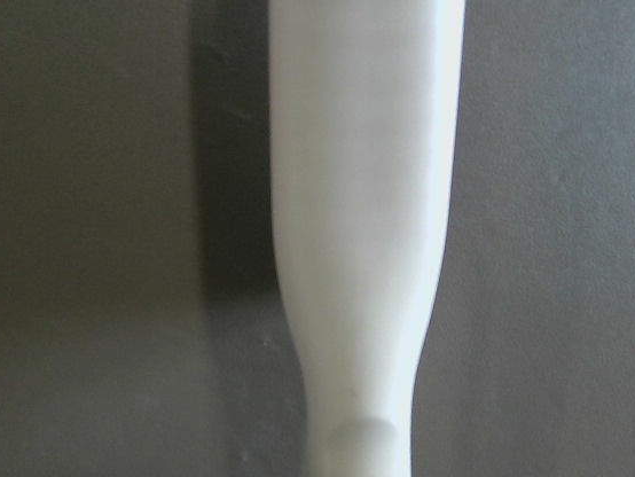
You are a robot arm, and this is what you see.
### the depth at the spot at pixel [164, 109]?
~164 mm.

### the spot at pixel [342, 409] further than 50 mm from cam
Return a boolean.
True

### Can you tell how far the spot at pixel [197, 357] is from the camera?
~175 mm.

